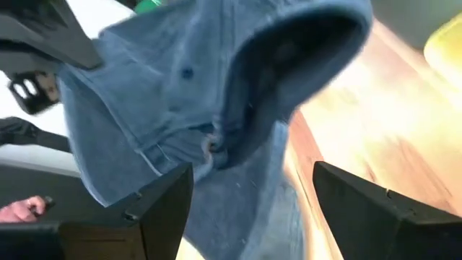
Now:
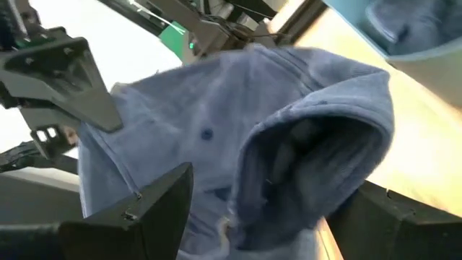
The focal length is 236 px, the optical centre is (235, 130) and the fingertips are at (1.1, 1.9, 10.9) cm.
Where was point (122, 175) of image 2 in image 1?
[107, 107]
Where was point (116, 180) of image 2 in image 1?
[102, 120]
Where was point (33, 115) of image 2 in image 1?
[10, 60]
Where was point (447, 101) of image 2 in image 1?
[412, 45]
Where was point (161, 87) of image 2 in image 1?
[140, 30]
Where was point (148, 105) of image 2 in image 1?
[128, 48]
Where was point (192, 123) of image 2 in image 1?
[172, 64]
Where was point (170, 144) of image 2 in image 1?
[153, 84]
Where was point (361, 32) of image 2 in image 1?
out of view
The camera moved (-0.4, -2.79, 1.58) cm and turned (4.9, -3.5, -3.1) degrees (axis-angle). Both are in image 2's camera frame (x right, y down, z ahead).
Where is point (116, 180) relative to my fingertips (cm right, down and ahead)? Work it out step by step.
Same point in image 1: (102, 120)
Lens distortion: small
With the camera's turn undone = (102, 120) rotated by (-4.9, 3.5, 3.1) degrees = (121, 134)
Shift in y = 134 - 180 = -46 px
Pixels from centre = 134 - 130 = 4 px
Depth = (focal length · move down - pixels from centre · move ahead) / shift = (236 · (-2.79) - 4 · 1.58) / (-46) = (-658.44 - 6.32) / (-46) = -664.76 / (-46) = 14.5 cm
Right of the camera = (x - centre x) · depth / focal length = (116 - 235) · 14.5 / 236 = -7.3 cm
Down from the camera = (y - centre y) · depth / focal length = (180 - 130) · 14.5 / 236 = 3.1 cm
Offset = (right, down, depth) - fingertips = (-7.3, 3.1, 14.5) - (1.1, 1.9, 10.9) = (-8.4, 1.2, 3.6) cm
Between the fingers? no
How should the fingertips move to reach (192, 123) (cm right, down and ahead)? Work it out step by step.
Same point in image 1: (172, 64)
Lens distortion: small
With the camera's turn undone = (172, 64) rotated by (-4.9, 3.5, 3.1) degrees = (191, 83)
Shift in y = 83 - 123 = -40 px
Pixels from centre = 83 - 130 = -47 px
Depth = (focal length · move down - pixels from centre · move ahead) / shift = (236 · (-2.79) - (-47) · 1.58) / (-40) = (-658.44 - (-74.26)) / (-40) = -584.18 / (-40) = 14.6 cm
Right of the camera = (x - centre x) · depth / focal length = (192 - 235) · 14.6 / 236 = -2.7 cm
Down from the camera = (y - centre y) · depth / focal length = (123 - 130) · 14.6 / 236 = -0.4 cm
Offset = (right, down, depth) - fingertips = (-2.7, -0.4, 14.6) - (1.1, 1.9, 10.9) = (-3.8, -2.3, 3.7) cm
Between the fingers? no
